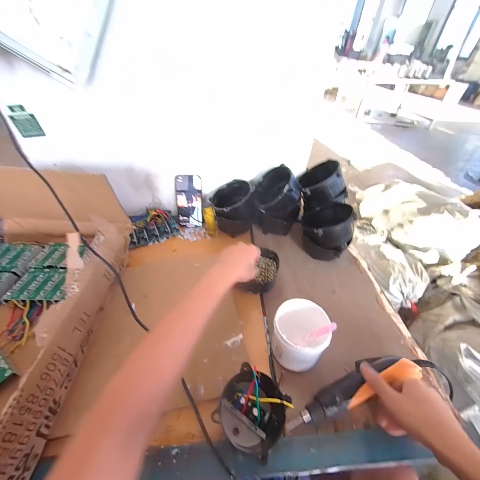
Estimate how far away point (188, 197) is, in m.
0.703
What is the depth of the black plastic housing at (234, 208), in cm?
68.9
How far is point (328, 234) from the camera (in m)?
0.564
